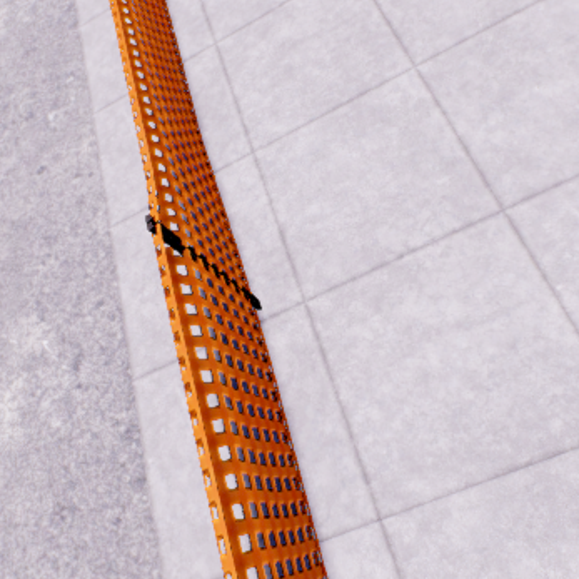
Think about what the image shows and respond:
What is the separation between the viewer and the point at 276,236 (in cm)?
348

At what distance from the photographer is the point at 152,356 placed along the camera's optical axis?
11.5ft

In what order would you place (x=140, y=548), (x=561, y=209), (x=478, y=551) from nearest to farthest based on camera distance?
(x=478, y=551), (x=561, y=209), (x=140, y=548)

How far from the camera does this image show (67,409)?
381 cm

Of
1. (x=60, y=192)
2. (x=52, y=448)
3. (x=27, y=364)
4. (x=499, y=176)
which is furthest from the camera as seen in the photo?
(x=60, y=192)

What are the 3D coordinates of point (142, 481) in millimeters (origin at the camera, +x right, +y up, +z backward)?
(-910, -1187, -3393)

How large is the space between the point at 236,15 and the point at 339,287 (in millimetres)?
2697

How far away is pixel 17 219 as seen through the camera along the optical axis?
4749 millimetres

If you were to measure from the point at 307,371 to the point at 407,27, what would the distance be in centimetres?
249

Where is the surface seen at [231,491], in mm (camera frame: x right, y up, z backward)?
(-216, -750, -2031)

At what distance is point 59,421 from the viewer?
3.80 m

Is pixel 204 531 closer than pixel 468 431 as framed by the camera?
No

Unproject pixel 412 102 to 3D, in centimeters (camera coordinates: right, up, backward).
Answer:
(81, 123, -343)

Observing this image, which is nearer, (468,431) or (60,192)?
(468,431)

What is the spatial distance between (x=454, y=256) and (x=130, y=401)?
7.52ft

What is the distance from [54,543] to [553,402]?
10.1 feet

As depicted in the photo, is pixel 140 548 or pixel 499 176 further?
pixel 140 548

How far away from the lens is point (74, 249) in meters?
4.35

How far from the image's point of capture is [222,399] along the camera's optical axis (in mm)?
2233

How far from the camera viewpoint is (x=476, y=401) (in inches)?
105

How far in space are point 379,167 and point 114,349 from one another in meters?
2.23

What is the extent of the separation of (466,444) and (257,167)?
2.24 meters

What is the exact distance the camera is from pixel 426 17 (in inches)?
143
